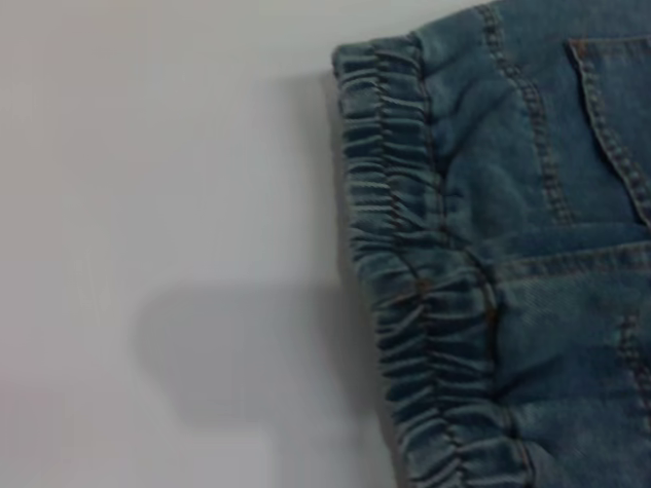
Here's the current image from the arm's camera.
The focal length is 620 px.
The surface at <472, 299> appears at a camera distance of 24.7 cm.
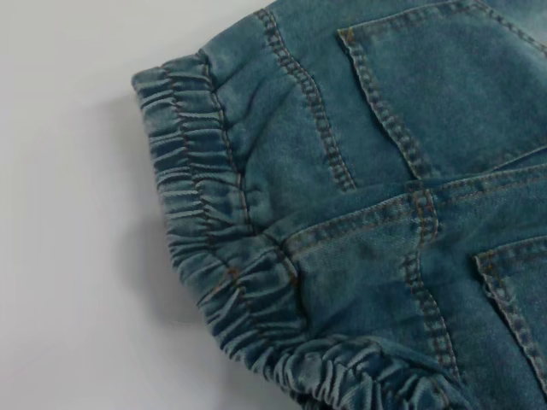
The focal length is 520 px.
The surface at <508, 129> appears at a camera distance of 30.9 cm.
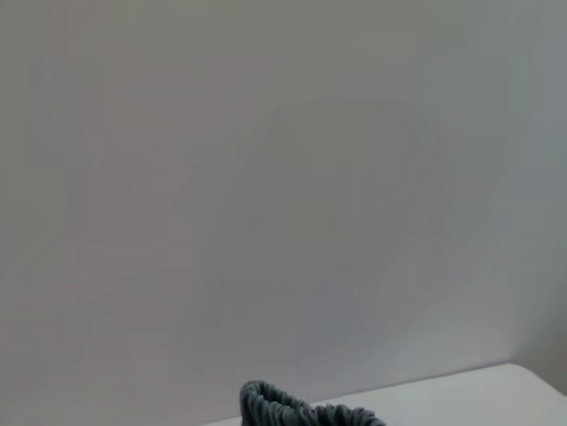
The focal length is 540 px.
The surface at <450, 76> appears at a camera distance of 48.1 cm.
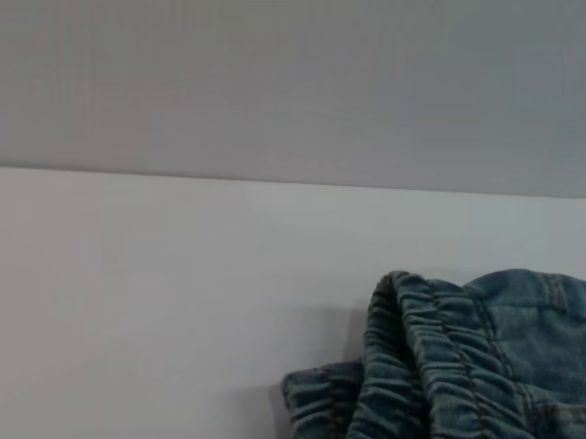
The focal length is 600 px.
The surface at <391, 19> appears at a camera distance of 31.2 cm.
